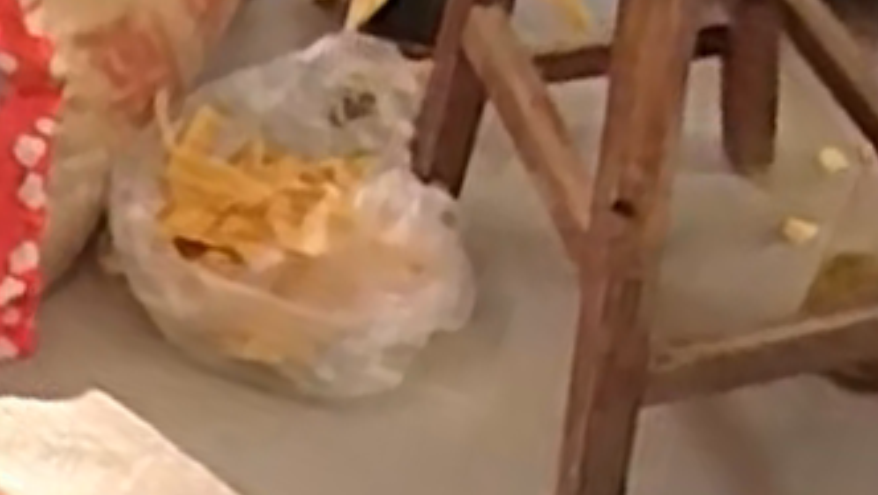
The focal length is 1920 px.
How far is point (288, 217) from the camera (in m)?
1.24
